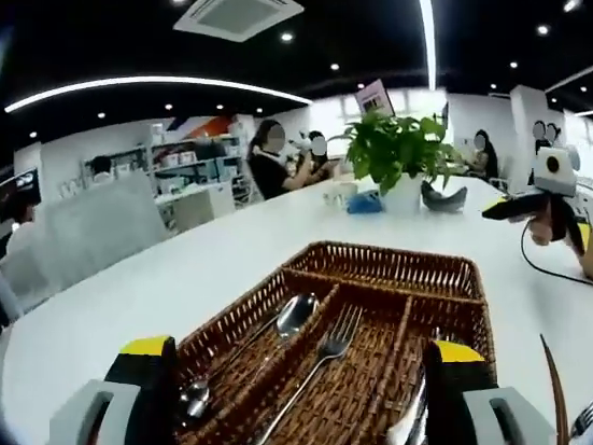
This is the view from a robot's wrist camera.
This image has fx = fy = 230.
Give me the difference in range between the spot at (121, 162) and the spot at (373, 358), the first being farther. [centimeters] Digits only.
314.7
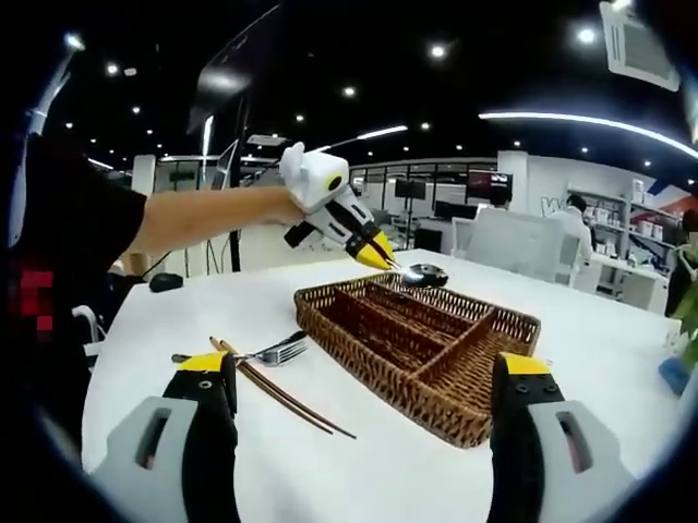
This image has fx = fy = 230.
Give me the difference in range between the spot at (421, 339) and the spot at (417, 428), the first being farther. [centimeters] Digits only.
10.3
